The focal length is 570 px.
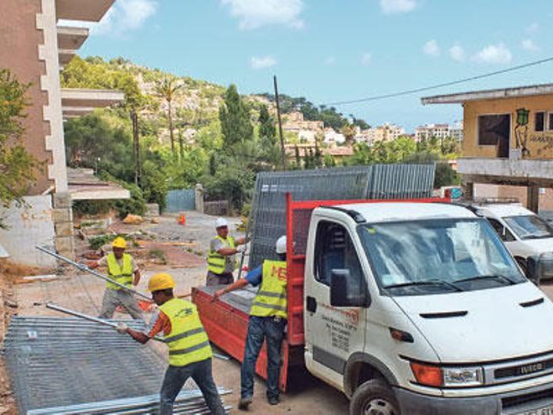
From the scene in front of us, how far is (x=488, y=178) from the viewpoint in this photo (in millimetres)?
22141

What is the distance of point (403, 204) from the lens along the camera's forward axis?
5.67 metres

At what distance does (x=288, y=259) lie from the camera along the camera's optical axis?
5819 mm

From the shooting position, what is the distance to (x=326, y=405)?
5.97 m

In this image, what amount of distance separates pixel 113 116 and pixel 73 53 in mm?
33479

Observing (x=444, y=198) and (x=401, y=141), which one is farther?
(x=401, y=141)

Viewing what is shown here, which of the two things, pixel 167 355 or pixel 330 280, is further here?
pixel 167 355

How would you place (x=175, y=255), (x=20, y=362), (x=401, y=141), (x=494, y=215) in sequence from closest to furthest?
1. (x=20, y=362)
2. (x=494, y=215)
3. (x=175, y=255)
4. (x=401, y=141)

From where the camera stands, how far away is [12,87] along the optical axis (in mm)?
13192

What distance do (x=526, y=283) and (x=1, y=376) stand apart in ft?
17.9

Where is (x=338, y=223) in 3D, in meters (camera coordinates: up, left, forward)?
(-0.15, -0.59, 5.41)

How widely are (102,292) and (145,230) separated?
15853mm

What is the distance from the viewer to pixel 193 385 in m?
6.20

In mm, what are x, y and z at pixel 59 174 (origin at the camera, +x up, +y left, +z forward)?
(886, 5896, 15471)

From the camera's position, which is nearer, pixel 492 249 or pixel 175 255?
pixel 492 249

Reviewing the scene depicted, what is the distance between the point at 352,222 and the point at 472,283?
3.82ft

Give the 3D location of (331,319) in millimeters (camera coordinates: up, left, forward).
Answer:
(-1054, -515, 5318)

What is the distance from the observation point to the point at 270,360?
608cm

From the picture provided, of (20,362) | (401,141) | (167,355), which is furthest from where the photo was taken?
(401,141)

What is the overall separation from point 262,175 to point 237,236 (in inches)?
765

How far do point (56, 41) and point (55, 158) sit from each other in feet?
10.3

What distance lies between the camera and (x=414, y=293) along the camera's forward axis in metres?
4.63

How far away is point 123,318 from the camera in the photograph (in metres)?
10.0
